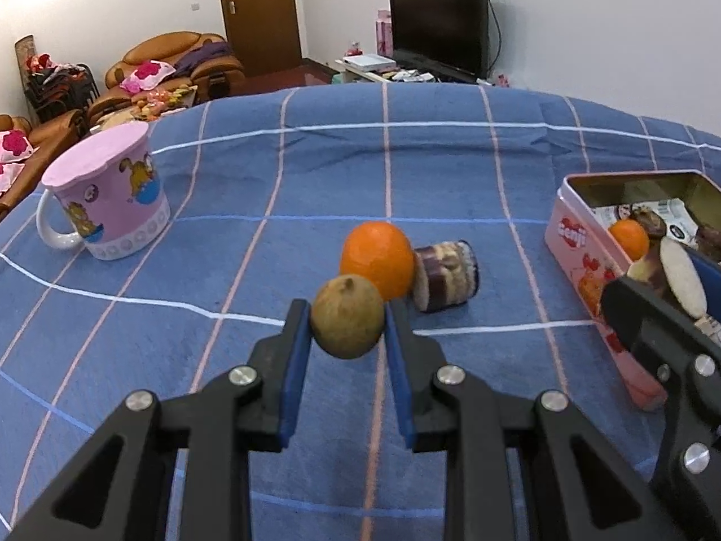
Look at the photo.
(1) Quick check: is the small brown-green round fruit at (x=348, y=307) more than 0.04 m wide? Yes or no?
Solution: No.
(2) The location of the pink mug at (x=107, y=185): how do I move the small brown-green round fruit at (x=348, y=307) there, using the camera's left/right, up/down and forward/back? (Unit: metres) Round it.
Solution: 0.17 left, then 0.05 up, then 0.09 forward
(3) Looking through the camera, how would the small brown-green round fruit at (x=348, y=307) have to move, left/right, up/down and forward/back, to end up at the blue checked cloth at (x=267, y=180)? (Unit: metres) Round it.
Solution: 0.07 left, then 0.06 up, then 0.18 forward
